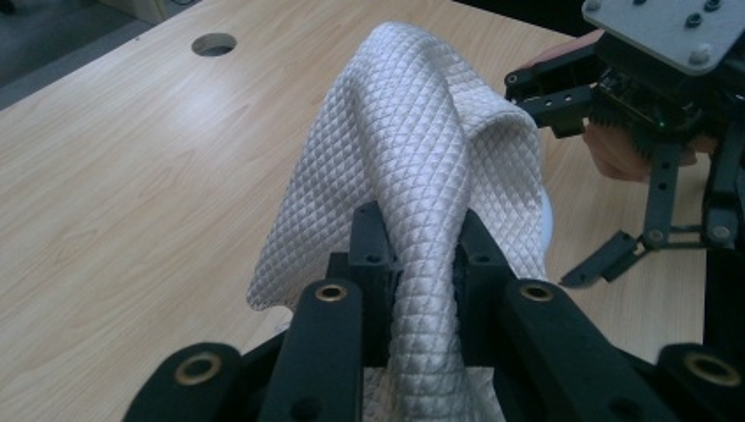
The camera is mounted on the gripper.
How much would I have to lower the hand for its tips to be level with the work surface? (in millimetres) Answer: 153
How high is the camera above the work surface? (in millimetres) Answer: 248
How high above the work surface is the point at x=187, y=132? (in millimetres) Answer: 0
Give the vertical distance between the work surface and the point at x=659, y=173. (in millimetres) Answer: 117
